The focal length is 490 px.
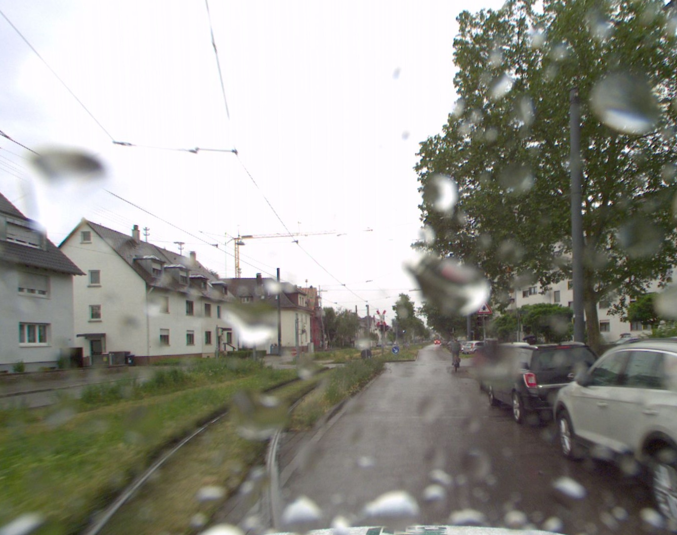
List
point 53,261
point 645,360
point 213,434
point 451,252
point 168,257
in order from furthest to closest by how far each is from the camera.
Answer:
point 168,257, point 53,261, point 451,252, point 213,434, point 645,360

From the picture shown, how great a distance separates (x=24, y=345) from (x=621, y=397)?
31.6 meters

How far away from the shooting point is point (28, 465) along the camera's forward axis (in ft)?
18.6

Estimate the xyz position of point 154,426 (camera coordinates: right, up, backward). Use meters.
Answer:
(-3.20, -2.81, -8.84)

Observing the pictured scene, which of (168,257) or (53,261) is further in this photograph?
(168,257)

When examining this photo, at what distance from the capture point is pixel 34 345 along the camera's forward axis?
2962 cm

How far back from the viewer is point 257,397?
1358cm

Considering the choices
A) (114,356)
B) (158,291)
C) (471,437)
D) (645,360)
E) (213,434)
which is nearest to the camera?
(645,360)

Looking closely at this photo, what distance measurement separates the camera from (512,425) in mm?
8302

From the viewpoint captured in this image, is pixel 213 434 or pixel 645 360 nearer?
pixel 645 360

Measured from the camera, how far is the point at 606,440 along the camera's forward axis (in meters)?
4.60

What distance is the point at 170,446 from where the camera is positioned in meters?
7.57

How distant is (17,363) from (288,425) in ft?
82.2

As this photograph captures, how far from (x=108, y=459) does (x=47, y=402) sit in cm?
834

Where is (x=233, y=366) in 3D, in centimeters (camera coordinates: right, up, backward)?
(-507, -489, -2462)

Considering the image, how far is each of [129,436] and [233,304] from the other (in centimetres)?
5176

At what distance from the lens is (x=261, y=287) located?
255 feet

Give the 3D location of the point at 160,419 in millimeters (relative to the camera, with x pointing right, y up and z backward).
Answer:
(-3206, -2766, -9133)

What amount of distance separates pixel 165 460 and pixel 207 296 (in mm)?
45460

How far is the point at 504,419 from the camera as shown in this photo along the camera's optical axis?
884 cm

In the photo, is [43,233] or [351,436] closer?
[351,436]

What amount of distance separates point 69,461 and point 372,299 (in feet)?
112

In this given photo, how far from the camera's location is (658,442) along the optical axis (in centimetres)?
382
